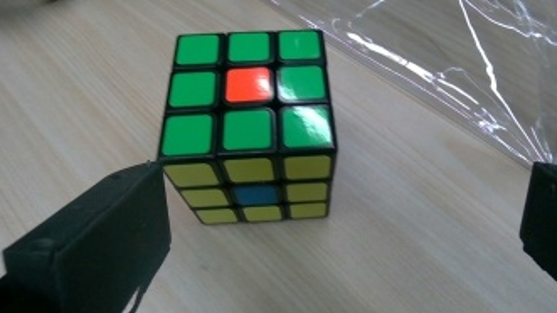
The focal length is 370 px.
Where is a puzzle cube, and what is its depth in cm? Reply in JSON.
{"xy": [246, 127], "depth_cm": 11.7}
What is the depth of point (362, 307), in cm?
14.2
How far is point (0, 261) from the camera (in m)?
0.15
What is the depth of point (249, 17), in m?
0.23
